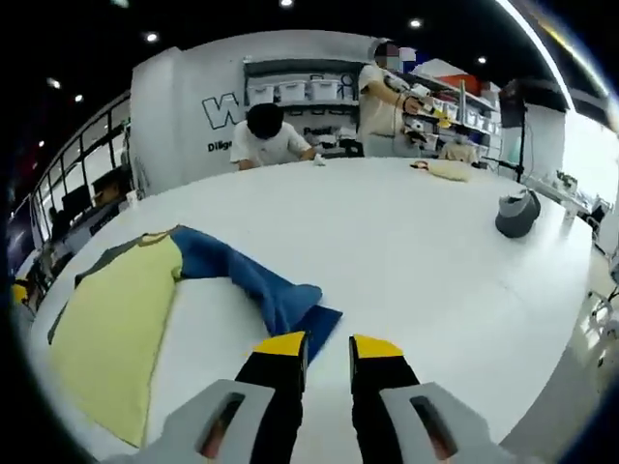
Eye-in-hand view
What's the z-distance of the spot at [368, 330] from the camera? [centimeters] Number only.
17.8

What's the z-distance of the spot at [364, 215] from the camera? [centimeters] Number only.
40.2

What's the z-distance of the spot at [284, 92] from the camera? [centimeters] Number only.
168.4

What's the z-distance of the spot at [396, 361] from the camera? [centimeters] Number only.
7.5

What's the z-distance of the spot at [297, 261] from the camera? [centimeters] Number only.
28.0

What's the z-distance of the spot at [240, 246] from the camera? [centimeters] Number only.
32.5

